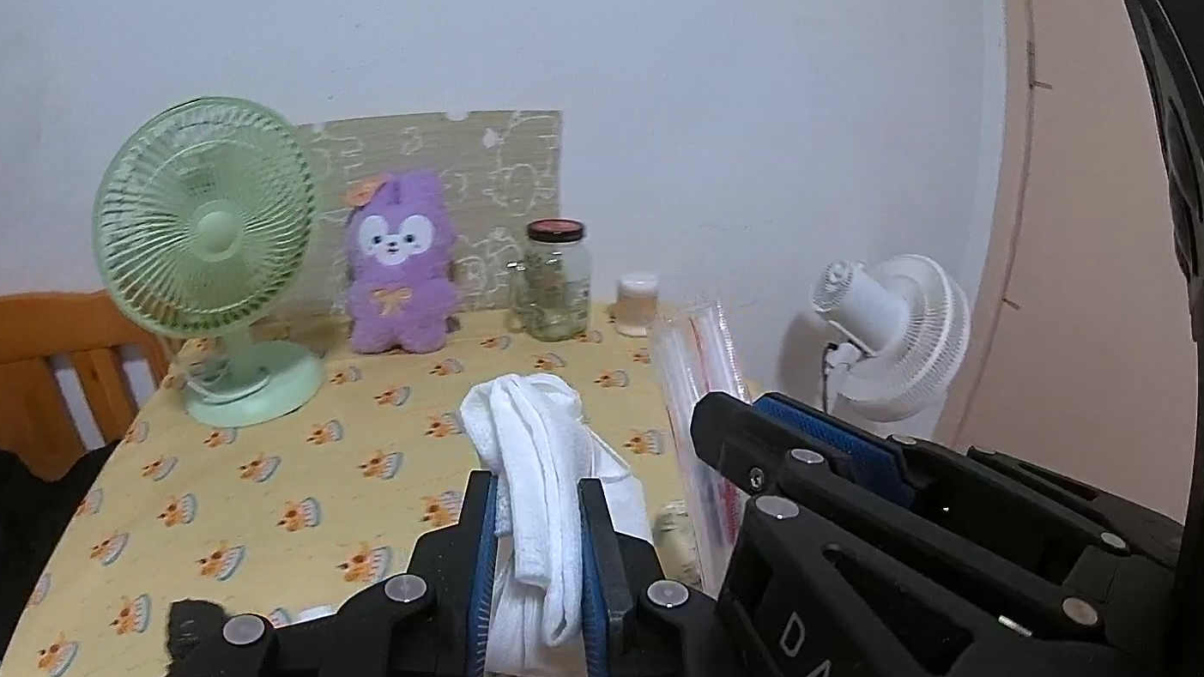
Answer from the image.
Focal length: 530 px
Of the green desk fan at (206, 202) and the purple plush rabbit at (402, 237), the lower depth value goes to the green desk fan.
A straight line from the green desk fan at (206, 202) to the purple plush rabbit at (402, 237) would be 271 mm long.
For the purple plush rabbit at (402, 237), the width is 124 mm.
